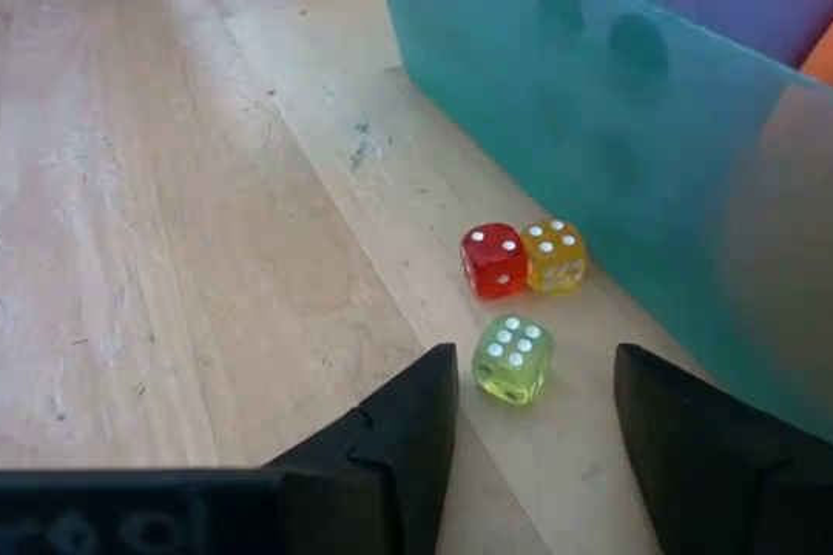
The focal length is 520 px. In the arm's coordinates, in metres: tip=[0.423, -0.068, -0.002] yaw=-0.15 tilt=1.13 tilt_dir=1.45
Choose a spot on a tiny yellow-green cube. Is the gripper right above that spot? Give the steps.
Tiny yellow-green cube: pixel (511, 356)
Where the gripper would land: (535, 376)
Gap right in the picture ≈ -0.004 m
Gap up in the picture ≈ 0.002 m
Picture right, in the arm's axes = (cos(yaw), sin(yaw)) = (cos(-0.15), sin(-0.15)) = (0.989, -0.149)
Picture up, in the arm's axes = (-sin(yaw), cos(yaw)) = (0.149, 0.989)
Move = gap right * picture right + gap up * picture up = -0.004 * (0.989, -0.149) + 0.002 * (0.149, 0.989) = (-0.004, 0.003) m
Goal = tip + move = (0.423, -0.068) + (-0.004, 0.003) = (0.419, -0.065) m
Distance to move = sqrt((-0.004)^2 + 0.003^2) = 0.005 m
Lined up (within 0.02 m)? 0.005 < 0.02, so yes
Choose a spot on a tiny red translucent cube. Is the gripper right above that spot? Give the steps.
Tiny red translucent cube: pixel (491, 248)
Where the gripper would land: (535, 376)
Gap right in the picture ≈ -0.008 m
Gap up in the picture ≈ 0.034 m
Picture right, in the arm's axes = (cos(yaw), sin(yaw)) = (cos(-0.15), sin(-0.15)) = (0.989, -0.149)
Picture up, in the arm's axes = (-sin(yaw), cos(yaw)) = (0.149, 0.989)
Move = gap right * picture right + gap up * picture up = -0.008 * (0.989, -0.149) + 0.034 * (0.149, 0.989) = (-0.003, 0.035) m
Goal = tip + move = (0.423, -0.068) + (-0.003, 0.035) = (0.420, -0.033) m
Distance to move = sqrt((-0.003)^2 + 0.035^2) = 0.035 m
Lined up (within 0.02 m)? 0.035 >= 0.02, so no
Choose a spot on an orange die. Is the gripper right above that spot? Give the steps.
Orange die: pixel (553, 239)
Where the gripper would land: (535, 376)
Gap right in the picture ≈ 0.007 m
Gap up in the picture ≈ 0.036 m
Picture right, in the arm's axes = (cos(yaw), sin(yaw)) = (cos(-0.15), sin(-0.15)) = (0.989, -0.149)
Picture up, in the arm's axes = (-sin(yaw), cos(yaw)) = (0.149, 0.989)
Move = gap right * picture right + gap up * picture up = 0.007 * (0.989, -0.149) + 0.036 * (0.149, 0.989) = (0.012, 0.035) m
Goal = tip + move = (0.423, -0.068) + (0.012, 0.035) = (0.435, -0.033) m
Distance to move = sqrt(0.012^2 + 0.035^2) = 0.037 m
Lined up (within 0.02 m)? 0.037 >= 0.02, so no
